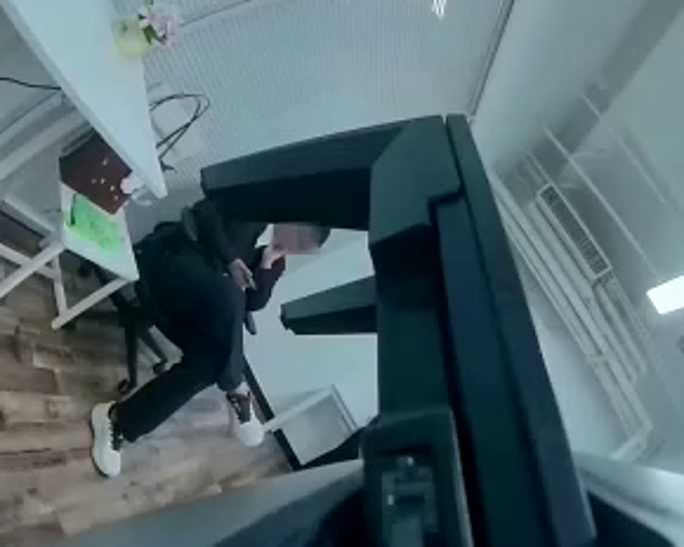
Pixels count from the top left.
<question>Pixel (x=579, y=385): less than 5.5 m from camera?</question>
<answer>Yep.</answer>
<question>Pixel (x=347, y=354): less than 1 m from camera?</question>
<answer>Nope.</answer>
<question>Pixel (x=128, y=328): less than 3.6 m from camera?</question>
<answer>Yep.</answer>
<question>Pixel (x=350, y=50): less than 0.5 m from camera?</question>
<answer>Nope.</answer>
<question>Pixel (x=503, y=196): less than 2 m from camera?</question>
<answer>Nope.</answer>
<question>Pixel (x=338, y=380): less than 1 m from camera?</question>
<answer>Nope.</answer>
